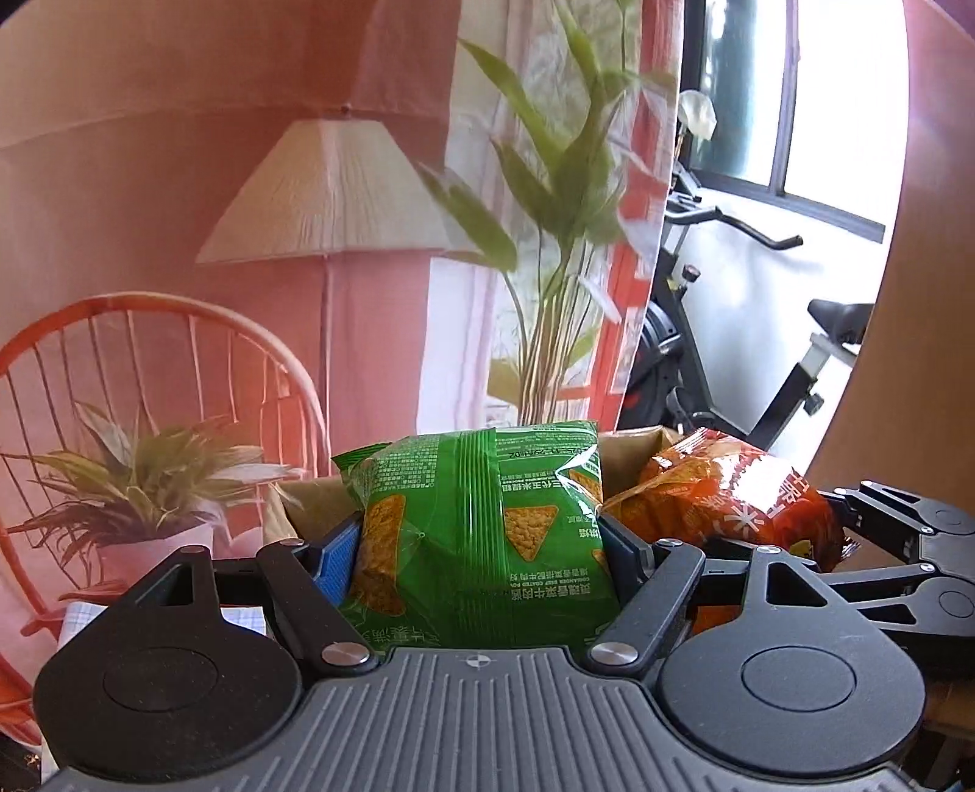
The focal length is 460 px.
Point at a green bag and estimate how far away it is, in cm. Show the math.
Pixel: (482, 530)
Edge pixels: (362, 555), (599, 533)
Span in pixels = √((599 - 362)² + (555 - 533)²) = 238 px
Actual span ≈ 6.6 cm
Depth = focal length × actual span / span in pixels = 460 × 6.6 / 238 = 12.8 cm
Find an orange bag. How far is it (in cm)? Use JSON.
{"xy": [719, 494], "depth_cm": 16.9}
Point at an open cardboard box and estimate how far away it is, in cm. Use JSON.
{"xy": [311, 506], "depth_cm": 24.1}
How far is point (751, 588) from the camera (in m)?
0.072
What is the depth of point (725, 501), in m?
0.166
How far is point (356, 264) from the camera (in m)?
0.387
